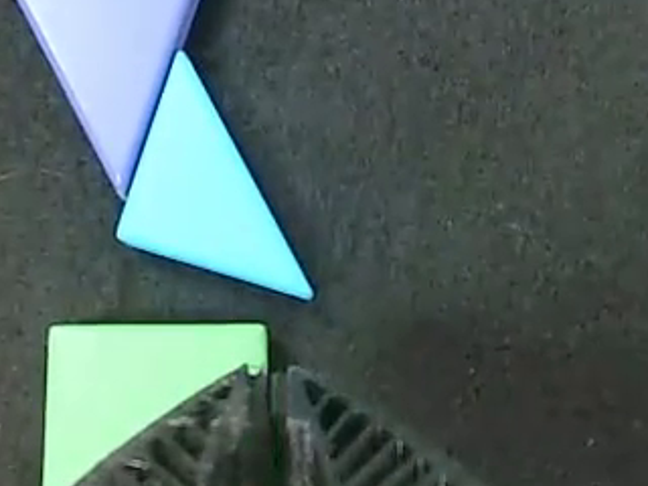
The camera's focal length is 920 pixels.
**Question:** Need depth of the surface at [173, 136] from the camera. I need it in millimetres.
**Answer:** Around 160 mm

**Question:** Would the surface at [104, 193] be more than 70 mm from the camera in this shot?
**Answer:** Yes

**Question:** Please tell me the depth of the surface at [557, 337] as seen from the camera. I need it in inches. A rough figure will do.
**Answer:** Around 6 in

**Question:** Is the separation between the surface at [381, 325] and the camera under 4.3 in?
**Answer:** No

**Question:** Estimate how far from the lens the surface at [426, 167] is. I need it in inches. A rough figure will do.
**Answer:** Around 7 in

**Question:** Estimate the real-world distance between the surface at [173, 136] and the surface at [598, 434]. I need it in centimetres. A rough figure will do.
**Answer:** Around 9 cm

